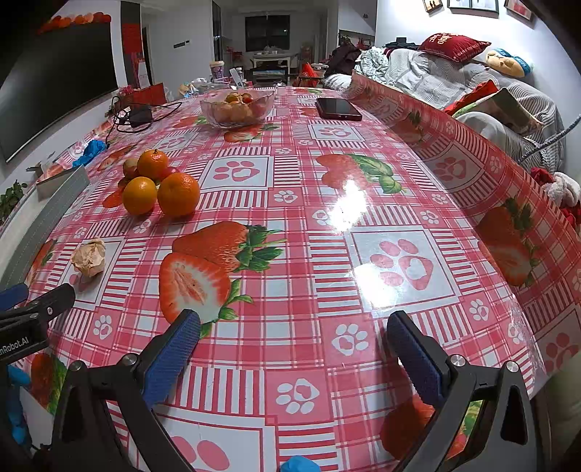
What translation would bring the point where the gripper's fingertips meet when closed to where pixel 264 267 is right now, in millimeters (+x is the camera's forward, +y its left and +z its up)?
(9, 19, 25)

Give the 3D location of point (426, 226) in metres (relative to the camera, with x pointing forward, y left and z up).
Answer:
(0.164, -0.112, 0.019)

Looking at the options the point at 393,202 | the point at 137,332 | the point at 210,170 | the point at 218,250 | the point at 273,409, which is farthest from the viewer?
the point at 210,170

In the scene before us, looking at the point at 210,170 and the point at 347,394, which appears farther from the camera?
the point at 210,170

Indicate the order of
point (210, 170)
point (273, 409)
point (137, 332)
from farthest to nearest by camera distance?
point (210, 170), point (137, 332), point (273, 409)

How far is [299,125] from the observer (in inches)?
12.34

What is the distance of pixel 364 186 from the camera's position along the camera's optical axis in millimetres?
199

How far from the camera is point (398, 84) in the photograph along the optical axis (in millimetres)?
1514

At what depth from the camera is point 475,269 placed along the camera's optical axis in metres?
0.132

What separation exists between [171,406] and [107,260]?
5.10 inches

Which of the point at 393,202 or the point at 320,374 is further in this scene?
the point at 393,202

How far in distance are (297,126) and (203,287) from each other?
28.4 cm

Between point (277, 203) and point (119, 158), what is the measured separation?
12.72 inches

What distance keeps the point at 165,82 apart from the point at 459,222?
499.6 cm

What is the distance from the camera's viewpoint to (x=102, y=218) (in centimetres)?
17.2

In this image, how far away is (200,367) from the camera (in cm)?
9.5

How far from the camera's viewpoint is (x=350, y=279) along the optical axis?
13.3 centimetres

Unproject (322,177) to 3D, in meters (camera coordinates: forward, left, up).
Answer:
(0.208, -0.029, 0.069)

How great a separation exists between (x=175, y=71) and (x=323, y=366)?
5.000 m

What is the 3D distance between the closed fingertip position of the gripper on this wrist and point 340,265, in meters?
0.040

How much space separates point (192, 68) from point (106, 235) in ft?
15.746

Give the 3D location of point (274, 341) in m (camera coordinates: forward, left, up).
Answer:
(0.107, 0.009, -0.047)

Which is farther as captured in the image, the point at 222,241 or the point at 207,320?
the point at 222,241

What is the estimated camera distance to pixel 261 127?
308 mm

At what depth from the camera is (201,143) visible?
275 mm

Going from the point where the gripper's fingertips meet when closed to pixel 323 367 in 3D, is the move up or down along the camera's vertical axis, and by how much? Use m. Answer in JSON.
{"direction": "down", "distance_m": 0.021}

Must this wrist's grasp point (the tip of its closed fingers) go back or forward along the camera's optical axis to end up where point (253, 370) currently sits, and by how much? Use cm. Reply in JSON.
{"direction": "back", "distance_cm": 3.3}
